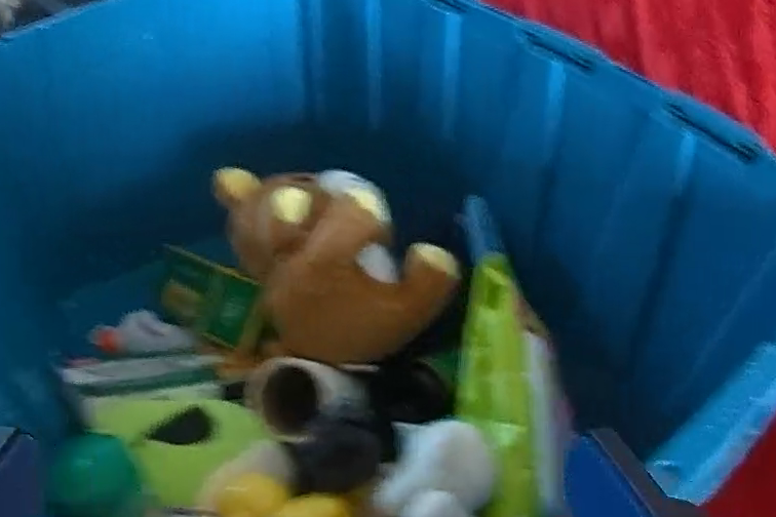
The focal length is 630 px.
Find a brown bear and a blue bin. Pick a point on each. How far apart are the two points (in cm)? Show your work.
Brown bear: pixel (314, 234), depth: about 36.9 cm
Blue bin: pixel (690, 271), depth: about 32.0 cm
Difference in the image plane: about 21.9 cm
Depth difference = 36.9 - 32.0 = 4.9 cm
Straight-line distance = sqrt(difference in the image plane^2 + depth difference^2) = sqrt(21.9^2 + 4.9^2) = 22.4 cm
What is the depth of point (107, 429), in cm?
28.5
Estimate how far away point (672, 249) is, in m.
0.327
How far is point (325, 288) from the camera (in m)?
0.371
